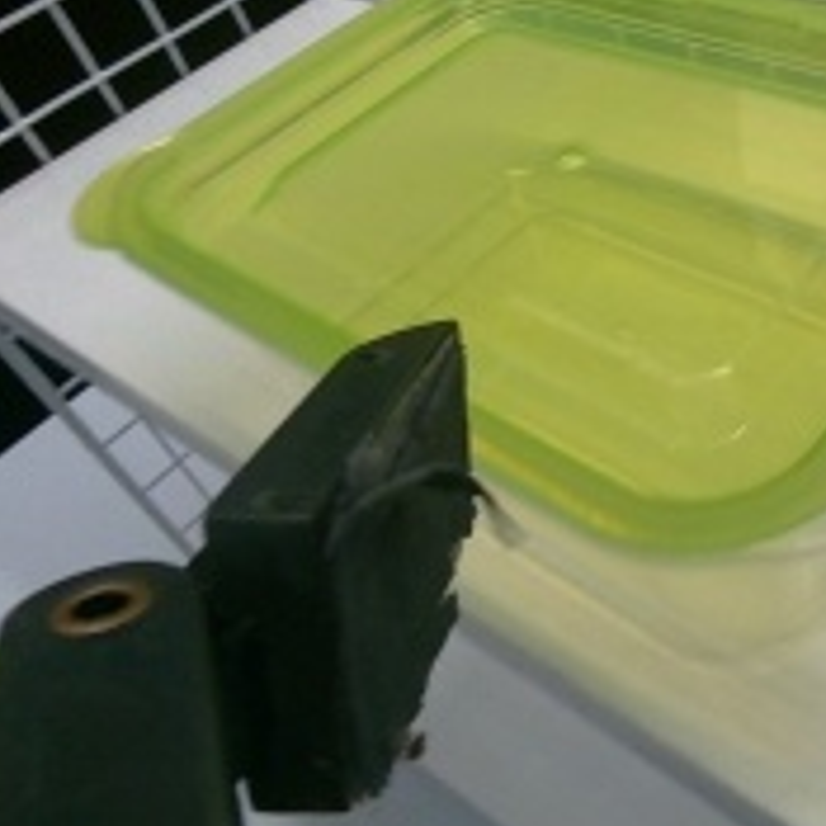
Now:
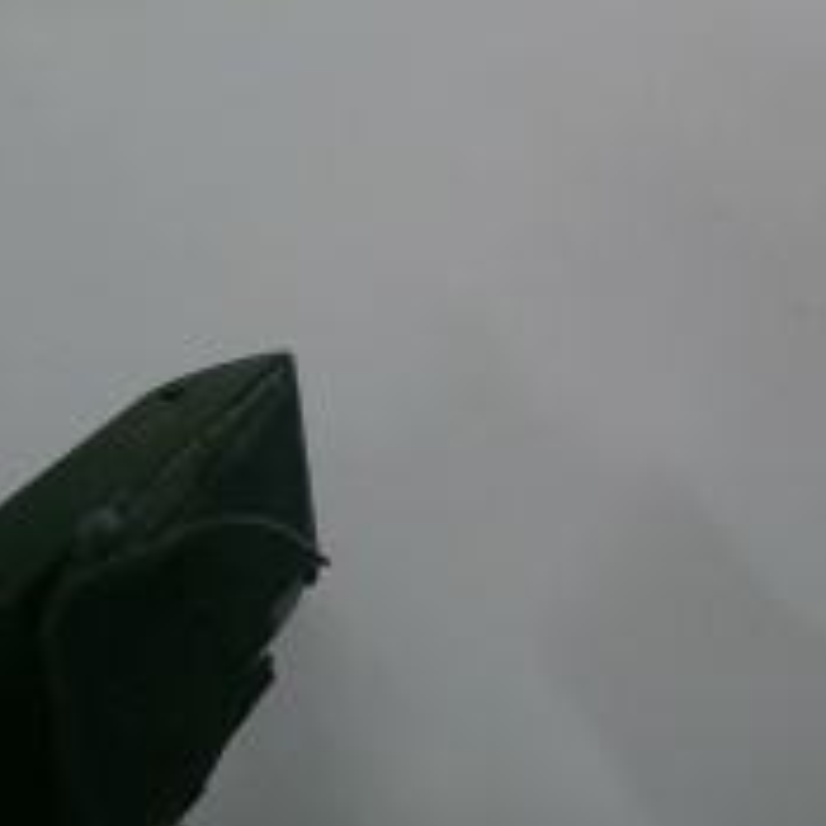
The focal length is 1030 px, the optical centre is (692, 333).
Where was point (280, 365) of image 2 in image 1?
on the gripper
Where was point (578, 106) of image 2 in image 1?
out of view
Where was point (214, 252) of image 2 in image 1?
out of view
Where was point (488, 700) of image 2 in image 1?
out of view
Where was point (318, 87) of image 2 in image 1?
out of view
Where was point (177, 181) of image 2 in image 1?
out of view
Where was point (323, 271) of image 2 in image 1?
out of view
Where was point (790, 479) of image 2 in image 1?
out of view
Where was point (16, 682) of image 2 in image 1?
on the gripper
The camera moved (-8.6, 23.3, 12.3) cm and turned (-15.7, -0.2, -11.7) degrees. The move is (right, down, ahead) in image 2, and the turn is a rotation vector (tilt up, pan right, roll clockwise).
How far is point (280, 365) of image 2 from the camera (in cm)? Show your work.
Match in image 1: it moves with the camera, so can't triangulate
Depth by eye: about 8.6 cm
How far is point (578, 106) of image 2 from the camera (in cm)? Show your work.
Match in image 1: out of view, so can't triangulate
Depth by eye: about 16.9 cm
